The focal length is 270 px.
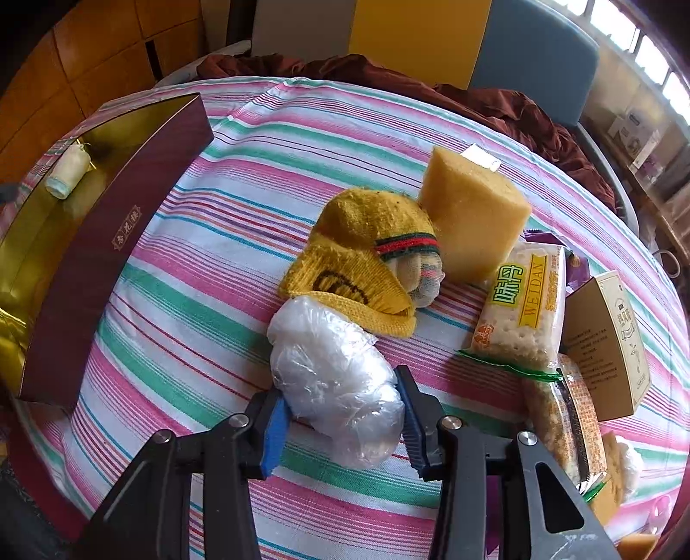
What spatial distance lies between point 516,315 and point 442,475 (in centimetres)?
9.7

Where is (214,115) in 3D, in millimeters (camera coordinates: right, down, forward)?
(-150, -217, 226)

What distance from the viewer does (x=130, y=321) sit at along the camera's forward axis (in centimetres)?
12.6

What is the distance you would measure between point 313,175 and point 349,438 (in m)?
0.172

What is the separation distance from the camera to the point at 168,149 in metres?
0.150

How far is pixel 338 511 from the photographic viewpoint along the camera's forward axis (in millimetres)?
98

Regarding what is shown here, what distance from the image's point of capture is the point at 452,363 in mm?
134

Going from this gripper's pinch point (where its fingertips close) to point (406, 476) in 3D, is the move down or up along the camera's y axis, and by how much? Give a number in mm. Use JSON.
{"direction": "down", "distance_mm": 50}

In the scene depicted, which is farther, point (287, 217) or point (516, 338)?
point (287, 217)

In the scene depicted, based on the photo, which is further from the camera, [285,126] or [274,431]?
[285,126]

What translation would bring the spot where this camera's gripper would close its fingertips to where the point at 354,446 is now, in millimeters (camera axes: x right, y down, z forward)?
(3, 19, -39)

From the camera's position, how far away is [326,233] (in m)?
0.118

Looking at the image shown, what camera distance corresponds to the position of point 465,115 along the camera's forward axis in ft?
0.867

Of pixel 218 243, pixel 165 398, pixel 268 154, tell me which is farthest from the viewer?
pixel 268 154

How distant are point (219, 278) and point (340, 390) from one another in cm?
9.8

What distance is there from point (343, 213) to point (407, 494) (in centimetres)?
13.9

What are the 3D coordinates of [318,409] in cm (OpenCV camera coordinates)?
(-0.9, 4.1, 9.4)

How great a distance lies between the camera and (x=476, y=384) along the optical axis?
0.423 ft

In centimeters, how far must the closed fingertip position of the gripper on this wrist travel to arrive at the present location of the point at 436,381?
4.8

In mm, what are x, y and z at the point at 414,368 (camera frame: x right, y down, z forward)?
(37, 35, 131)

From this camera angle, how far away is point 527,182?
21.2 centimetres

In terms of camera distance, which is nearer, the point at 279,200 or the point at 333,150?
the point at 279,200

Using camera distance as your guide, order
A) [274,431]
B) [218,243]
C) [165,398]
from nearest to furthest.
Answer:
[274,431] → [165,398] → [218,243]

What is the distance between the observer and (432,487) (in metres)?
0.105

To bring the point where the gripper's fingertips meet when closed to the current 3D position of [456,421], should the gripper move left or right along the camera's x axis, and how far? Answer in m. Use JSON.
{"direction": "right", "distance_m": 0.035}

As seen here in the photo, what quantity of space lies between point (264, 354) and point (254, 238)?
0.240 ft

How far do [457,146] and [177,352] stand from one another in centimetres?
29.6
